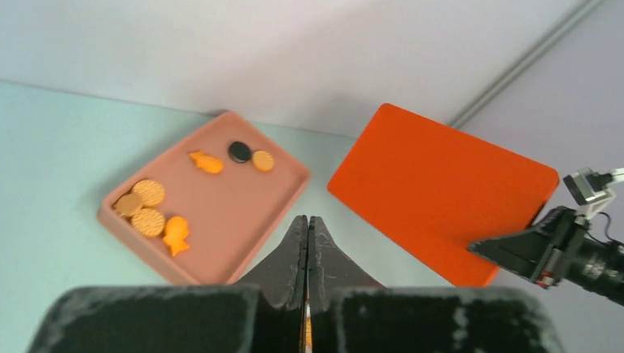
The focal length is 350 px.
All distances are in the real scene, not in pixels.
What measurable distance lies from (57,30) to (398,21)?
1.867 ft

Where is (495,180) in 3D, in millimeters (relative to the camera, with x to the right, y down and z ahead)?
(241, 6, 456)

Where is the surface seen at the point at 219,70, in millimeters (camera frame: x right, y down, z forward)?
(-174, -199, 657)

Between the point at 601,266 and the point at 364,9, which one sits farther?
the point at 364,9

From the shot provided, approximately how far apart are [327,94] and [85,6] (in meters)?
0.464

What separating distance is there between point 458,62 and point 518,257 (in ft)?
1.769

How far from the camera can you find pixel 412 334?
1.21 inches

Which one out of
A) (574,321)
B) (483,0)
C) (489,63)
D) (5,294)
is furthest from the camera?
(489,63)

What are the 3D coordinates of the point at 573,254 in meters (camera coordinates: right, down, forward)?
(0.293, 0.087, 0.387)

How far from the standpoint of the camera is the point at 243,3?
561mm

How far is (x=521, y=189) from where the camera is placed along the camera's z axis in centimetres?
44.0

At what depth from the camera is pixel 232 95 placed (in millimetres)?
716

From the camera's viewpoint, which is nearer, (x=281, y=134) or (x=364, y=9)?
(x=364, y=9)

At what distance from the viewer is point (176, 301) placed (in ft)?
0.108

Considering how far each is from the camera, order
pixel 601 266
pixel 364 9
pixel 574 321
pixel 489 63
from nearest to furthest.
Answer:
pixel 601 266 < pixel 364 9 < pixel 574 321 < pixel 489 63

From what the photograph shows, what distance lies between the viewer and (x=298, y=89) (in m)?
0.752

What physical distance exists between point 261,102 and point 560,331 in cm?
82.2

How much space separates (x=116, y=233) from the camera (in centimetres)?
50.4

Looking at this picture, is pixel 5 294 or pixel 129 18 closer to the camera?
pixel 5 294

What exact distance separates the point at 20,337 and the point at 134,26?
1.476 ft

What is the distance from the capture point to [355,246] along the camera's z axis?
72.0 centimetres

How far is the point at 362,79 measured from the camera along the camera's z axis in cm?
77.4

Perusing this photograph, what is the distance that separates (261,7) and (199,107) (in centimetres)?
24.9
